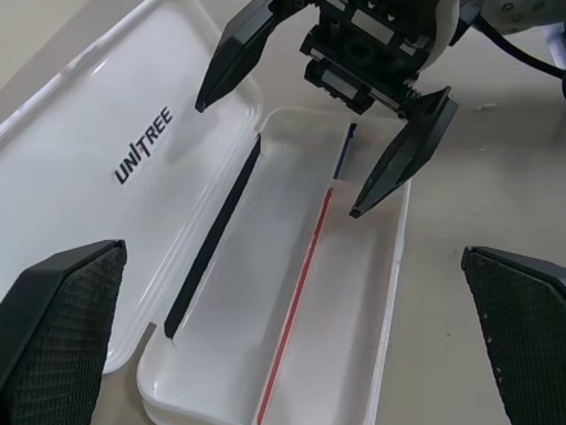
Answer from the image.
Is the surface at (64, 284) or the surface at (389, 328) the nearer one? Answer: surface at (64, 284)
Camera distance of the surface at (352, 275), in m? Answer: 0.239
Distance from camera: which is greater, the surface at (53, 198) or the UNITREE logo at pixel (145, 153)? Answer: UNITREE logo at pixel (145, 153)
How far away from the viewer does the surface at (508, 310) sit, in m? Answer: 0.084
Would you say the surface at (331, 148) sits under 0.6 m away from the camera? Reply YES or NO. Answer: YES
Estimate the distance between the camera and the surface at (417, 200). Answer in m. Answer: 0.269
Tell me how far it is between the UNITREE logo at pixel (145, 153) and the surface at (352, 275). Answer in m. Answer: 0.112
